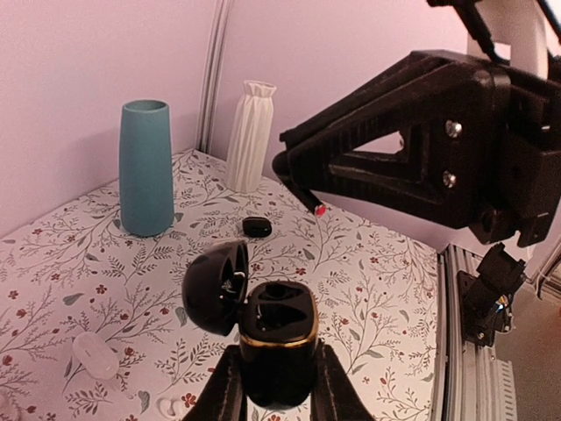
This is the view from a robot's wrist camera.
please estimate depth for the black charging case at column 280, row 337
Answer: 69 millimetres
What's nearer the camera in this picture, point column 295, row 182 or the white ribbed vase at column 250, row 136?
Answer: point column 295, row 182
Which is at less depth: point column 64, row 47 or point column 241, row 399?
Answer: point column 241, row 399
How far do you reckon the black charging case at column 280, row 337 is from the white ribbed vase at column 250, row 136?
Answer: 558 millimetres
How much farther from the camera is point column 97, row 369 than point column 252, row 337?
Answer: 181 millimetres
